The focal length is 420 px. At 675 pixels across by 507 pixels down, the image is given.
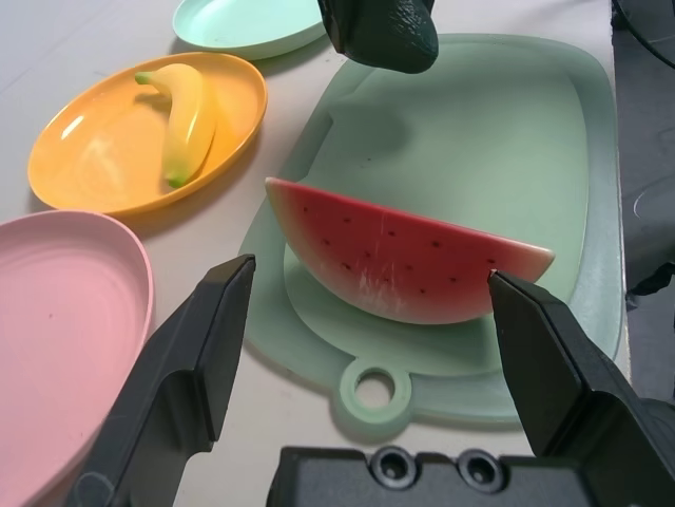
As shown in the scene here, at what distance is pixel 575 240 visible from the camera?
22.7cm

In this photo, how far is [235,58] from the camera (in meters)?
0.375

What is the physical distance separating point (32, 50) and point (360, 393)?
22.46 inches

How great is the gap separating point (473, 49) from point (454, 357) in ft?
0.955

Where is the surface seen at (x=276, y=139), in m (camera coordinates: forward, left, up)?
(0.327, 0.047, 0.091)

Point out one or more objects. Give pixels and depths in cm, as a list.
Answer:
- watermelon wedge [401, 255]: 17.6 cm

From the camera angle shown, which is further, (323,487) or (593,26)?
(593,26)

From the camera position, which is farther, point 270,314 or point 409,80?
point 409,80

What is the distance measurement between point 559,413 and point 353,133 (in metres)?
0.265

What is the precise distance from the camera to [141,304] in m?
0.241

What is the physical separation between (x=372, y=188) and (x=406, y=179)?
2.4 cm

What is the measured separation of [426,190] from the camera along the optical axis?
0.270 meters

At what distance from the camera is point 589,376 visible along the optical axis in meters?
0.079

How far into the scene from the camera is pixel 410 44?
261 mm

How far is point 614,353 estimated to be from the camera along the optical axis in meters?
0.187

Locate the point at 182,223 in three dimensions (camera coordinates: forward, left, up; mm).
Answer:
(287, 106, 22)

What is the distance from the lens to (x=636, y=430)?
0.070 metres

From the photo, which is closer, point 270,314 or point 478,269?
point 478,269
